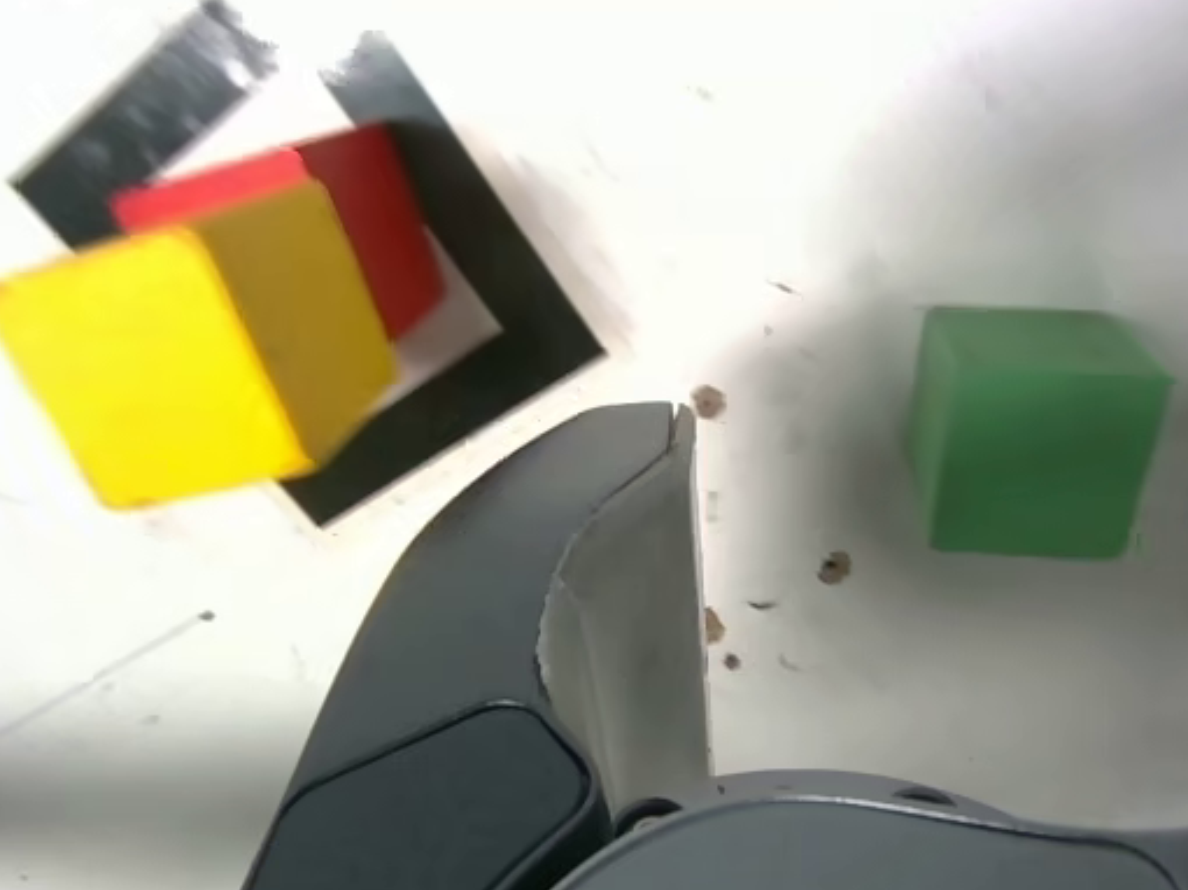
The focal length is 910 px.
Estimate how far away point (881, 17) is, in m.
0.176
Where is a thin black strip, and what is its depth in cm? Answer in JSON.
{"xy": [206, 66], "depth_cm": 19.3}
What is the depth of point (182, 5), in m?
0.188
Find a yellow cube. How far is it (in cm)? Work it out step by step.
Pixel: (206, 355)
Edges: (50, 413), (368, 298)
Span in the image = √((368 - 50)² + (413 - 298)²) = 338 px
Physical span ≈ 5.4 cm
Depth = focal length · physical span / span in the image = 910 · 5.4 / 338 = 14.5 cm
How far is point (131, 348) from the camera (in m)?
0.135
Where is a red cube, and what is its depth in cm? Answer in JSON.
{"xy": [355, 164], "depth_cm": 17.8}
